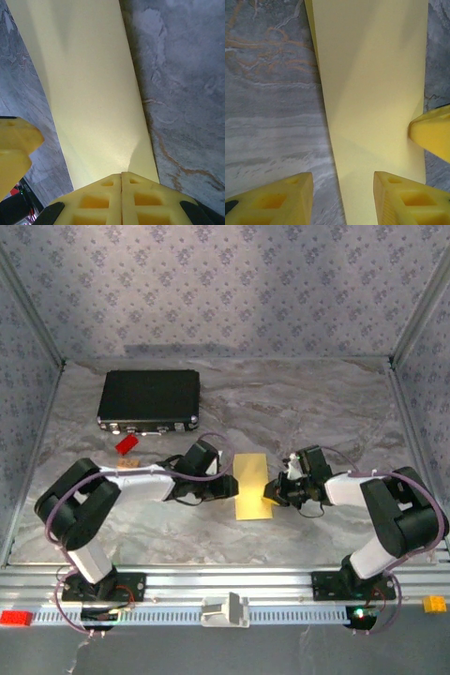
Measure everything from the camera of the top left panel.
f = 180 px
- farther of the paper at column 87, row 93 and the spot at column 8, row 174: The spot at column 8, row 174
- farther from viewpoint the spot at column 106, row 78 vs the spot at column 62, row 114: The spot at column 62, row 114
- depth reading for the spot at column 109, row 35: 0.071 metres
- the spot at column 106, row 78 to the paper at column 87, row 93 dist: 0.020 metres
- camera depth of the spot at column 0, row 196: 0.120 metres
